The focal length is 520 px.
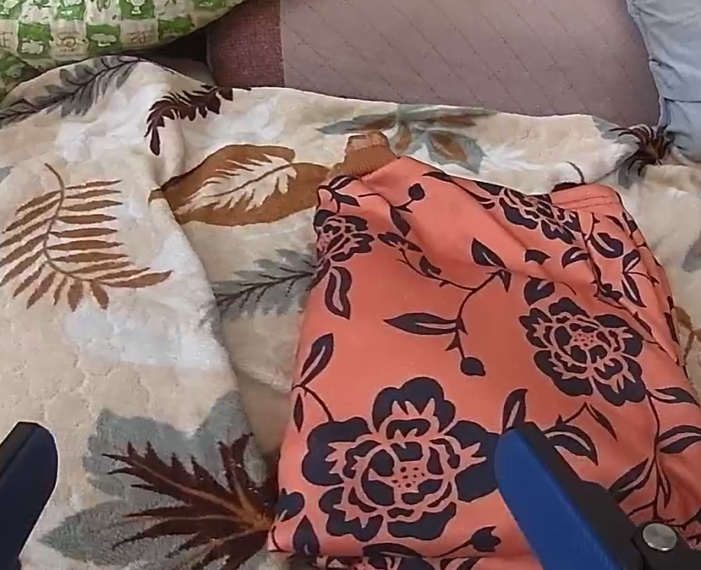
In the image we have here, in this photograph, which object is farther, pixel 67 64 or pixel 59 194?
pixel 67 64

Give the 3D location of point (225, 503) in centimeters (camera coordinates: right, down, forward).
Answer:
(-5.9, 10.8, 23.4)

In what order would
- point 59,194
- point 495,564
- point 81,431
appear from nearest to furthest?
point 495,564, point 81,431, point 59,194

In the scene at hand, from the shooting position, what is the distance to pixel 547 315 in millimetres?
271

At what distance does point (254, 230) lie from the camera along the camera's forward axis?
383mm

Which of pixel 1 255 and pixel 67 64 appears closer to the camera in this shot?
pixel 1 255

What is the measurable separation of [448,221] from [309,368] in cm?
14.5

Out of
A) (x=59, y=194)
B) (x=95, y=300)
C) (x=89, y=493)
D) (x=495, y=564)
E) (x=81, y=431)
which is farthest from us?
(x=59, y=194)

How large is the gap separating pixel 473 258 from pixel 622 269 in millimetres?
104

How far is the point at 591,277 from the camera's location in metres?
0.313

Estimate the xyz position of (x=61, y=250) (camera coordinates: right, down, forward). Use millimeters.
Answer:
(-220, -26, 353)

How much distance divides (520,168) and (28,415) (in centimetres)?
43.5

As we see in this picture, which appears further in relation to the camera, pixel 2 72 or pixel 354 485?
pixel 2 72

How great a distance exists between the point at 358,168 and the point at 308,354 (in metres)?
0.157

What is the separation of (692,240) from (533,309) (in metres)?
0.242

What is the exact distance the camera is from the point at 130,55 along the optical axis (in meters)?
0.491

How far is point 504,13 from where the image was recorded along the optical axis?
0.510 m

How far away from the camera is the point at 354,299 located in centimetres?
26.4

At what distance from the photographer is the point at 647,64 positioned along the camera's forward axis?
513 mm

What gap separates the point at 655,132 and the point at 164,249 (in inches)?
20.09

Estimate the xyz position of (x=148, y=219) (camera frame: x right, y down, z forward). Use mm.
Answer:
(-154, -50, 373)

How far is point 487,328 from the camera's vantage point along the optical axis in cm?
25.4

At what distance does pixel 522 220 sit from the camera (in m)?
0.334
